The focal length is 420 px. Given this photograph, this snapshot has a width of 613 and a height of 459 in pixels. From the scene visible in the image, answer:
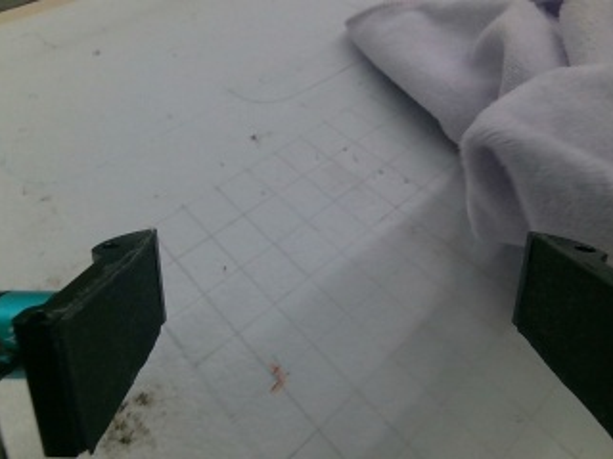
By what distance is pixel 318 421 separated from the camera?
147mm

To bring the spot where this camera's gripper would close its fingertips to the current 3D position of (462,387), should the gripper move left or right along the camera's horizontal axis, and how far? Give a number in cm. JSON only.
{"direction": "right", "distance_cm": 5.1}

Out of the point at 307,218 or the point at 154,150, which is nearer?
the point at 307,218

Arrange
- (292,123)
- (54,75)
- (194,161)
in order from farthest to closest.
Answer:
(54,75) > (292,123) > (194,161)

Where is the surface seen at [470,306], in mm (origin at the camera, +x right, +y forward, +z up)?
(68, 175, -32)

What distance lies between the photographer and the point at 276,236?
0.646 ft

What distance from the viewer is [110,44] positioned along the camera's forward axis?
0.30 m

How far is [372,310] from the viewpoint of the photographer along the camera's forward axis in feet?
0.57

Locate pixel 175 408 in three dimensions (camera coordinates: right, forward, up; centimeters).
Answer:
(-4.7, 14.9, -6.5)

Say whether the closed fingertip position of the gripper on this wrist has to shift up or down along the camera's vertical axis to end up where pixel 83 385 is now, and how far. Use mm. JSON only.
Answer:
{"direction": "down", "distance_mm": 18}

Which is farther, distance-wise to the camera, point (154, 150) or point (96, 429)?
point (154, 150)

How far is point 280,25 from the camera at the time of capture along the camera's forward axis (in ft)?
1.06

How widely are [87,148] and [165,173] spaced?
54 millimetres

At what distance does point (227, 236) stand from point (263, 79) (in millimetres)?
131

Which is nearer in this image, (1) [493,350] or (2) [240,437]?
(2) [240,437]

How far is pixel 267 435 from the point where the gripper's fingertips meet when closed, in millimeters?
74

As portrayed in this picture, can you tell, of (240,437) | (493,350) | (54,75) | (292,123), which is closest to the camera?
(240,437)

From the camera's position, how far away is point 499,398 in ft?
0.50

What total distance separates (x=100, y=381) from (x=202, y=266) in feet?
0.38

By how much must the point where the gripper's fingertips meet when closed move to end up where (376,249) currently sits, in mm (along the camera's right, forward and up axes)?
(25, 79, -2)

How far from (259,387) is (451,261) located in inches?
3.95

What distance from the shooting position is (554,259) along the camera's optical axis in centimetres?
8.9

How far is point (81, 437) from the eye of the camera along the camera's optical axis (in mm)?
65

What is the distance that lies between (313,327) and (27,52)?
0.974 feet

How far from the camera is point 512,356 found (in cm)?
16.2

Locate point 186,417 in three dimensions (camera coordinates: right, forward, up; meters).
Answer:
(-0.043, 0.147, -0.067)

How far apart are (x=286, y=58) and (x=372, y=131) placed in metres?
0.10
